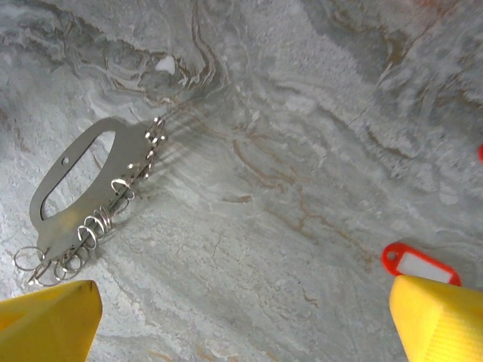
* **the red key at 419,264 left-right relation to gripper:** right
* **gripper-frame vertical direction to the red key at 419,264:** down
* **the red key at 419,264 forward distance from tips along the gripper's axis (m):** 0.082
